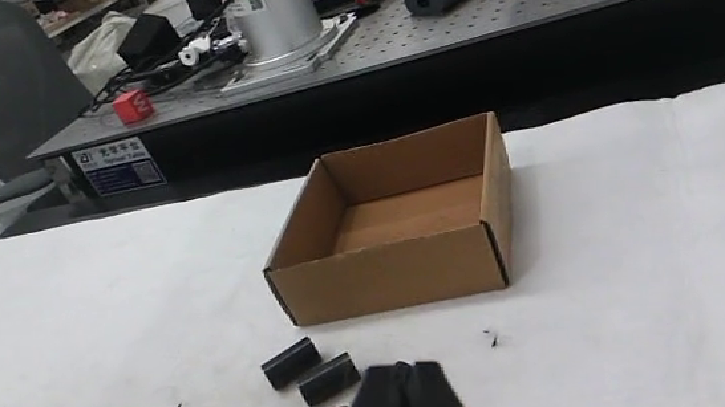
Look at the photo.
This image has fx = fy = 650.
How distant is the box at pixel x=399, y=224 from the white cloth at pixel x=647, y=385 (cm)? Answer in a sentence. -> They're about 22.2 centimeters apart.
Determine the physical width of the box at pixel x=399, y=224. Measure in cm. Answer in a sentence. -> I'd put it at 15.1 centimeters.
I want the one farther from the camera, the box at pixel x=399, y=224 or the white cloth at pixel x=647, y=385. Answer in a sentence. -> The more distant is the box.
